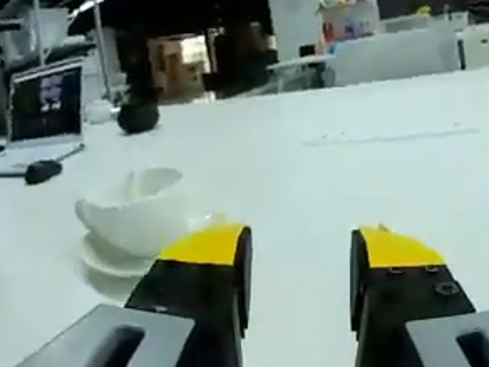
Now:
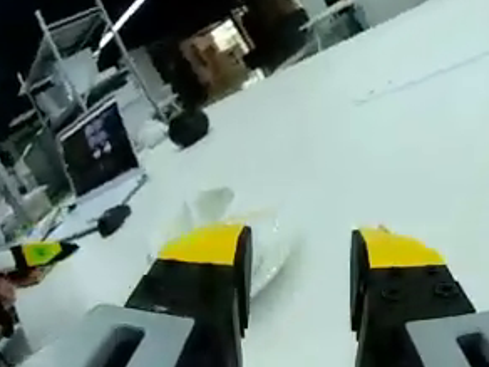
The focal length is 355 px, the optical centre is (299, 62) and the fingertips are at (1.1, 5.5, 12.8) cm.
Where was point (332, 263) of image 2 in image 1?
[276, 280]
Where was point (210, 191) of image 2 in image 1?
[157, 169]
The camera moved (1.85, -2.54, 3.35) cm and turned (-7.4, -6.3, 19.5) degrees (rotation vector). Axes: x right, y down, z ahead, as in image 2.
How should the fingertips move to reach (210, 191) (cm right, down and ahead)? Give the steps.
Match in image 1: (157, 169)
Lens distortion: too large to triangulate
Depth by eye ~ 31.3 cm
Right of the camera ~ -8.5 cm
Down from the camera ~ 12.3 cm
Offset = (right, down, depth) - fingertips = (-8.5, 12.3, 31.3) - (1.1, 5.5, 12.8) = (-9.6, 6.8, 18.5) cm
Between the fingers? no
